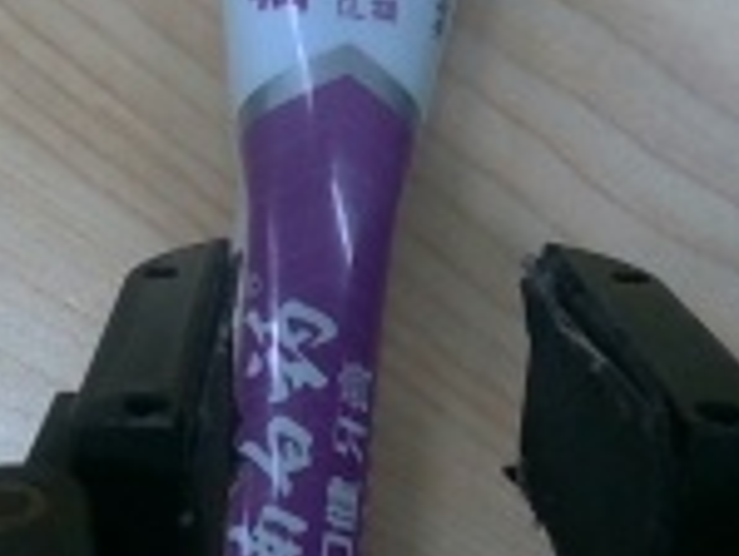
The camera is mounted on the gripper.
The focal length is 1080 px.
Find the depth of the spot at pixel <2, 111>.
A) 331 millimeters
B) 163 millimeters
B
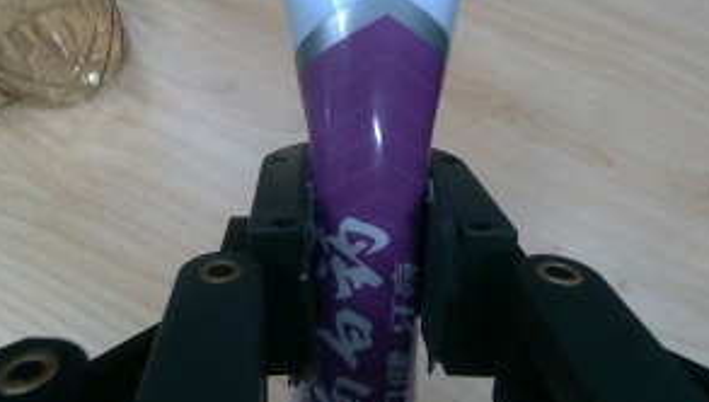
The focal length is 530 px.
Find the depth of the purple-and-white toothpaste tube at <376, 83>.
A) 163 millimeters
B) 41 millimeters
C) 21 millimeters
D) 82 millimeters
D
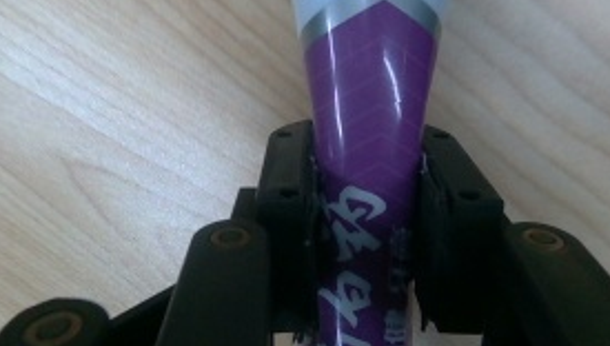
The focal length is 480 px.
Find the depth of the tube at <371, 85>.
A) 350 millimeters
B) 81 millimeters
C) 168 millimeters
B
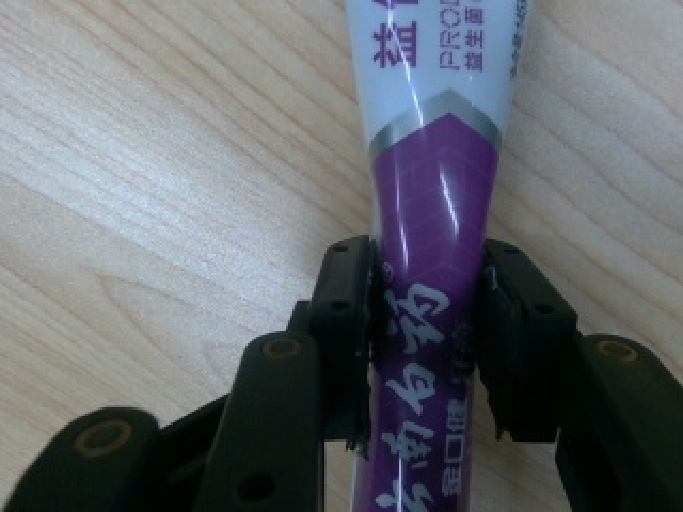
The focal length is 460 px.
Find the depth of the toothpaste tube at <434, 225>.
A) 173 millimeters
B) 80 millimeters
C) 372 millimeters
B
